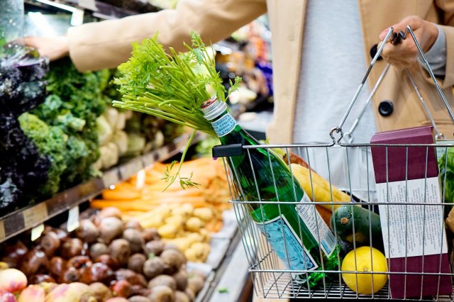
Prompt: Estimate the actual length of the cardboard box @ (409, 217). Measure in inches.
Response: 8.7

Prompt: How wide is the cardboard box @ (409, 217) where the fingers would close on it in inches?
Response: 3.2

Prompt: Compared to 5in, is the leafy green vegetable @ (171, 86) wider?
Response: yes

